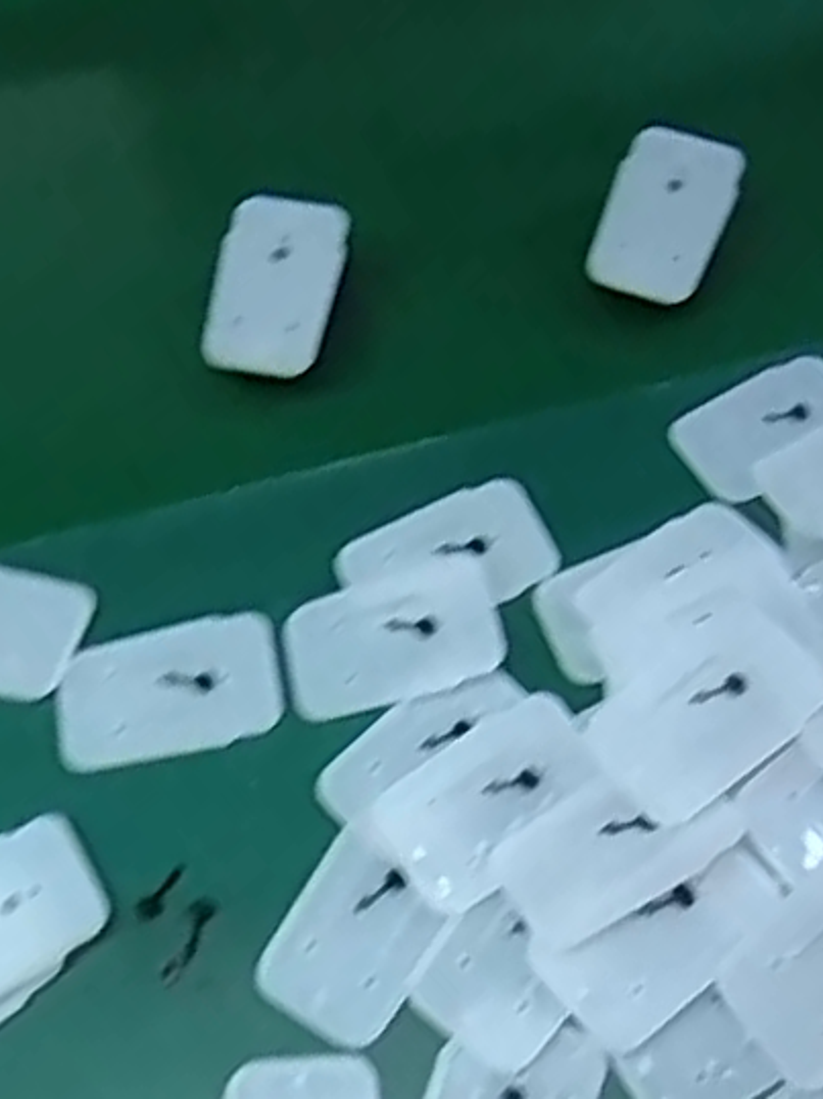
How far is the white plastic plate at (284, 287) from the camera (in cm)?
48.9
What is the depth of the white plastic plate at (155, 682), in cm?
42.4
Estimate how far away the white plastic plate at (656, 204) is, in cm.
50.8
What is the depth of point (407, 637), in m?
0.424
